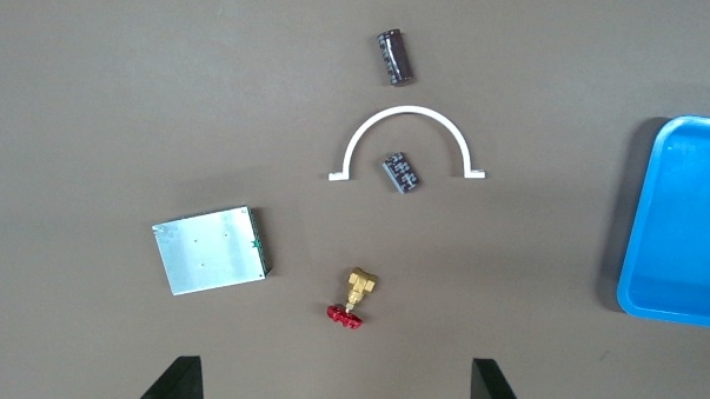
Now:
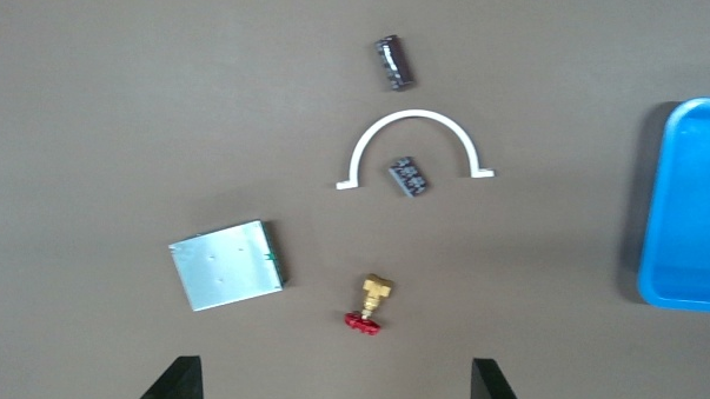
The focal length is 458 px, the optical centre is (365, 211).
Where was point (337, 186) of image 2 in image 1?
[328, 177]
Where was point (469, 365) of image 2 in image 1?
[447, 364]
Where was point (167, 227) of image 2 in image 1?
[151, 208]
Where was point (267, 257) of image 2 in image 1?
[253, 244]
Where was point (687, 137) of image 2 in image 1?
[672, 152]
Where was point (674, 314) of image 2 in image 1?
[647, 324]
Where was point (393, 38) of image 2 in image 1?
[396, 32]
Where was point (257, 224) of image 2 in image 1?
[244, 210]
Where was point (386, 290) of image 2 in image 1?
[371, 284]
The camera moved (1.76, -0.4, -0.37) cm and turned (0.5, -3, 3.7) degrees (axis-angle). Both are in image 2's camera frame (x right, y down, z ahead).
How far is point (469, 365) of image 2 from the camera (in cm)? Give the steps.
Match in image 1: (447, 364)
Lens distortion: small
Without the rotation = (447, 364) rotated by (-0.5, 3, -3.7) degrees = (482, 364)
Parallax in x = 482 − 469 = 13 px
Pixels from centre = 482 − 365 = 117 px
Depth = (focal length × move right − pixels from centre × move ahead) ÷ parallax = (458 × 1.76 − 117 × (-0.37)) ÷ 13 = (806.08 − (-43.29)) ÷ 13 = 849.37 ÷ 13 = 65.3 cm
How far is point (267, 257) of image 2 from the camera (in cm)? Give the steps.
Match in image 1: (253, 244)
Lens distortion: small
Without the rotation = (253, 244) rotated by (-0.5, 3, -3.7) degrees = (280, 254)
Parallax in x = 280 − 267 = 13 px
Pixels from centre = 280 − 365 = -85 px
Depth = (focal length × move right − pixels from centre × move ahead) ÷ parallax = (458 × 1.76 − (-85) × (-0.37)) ÷ 13 = (806.08 − 31.45) ÷ 13 = 774.63 ÷ 13 = 59.6 cm
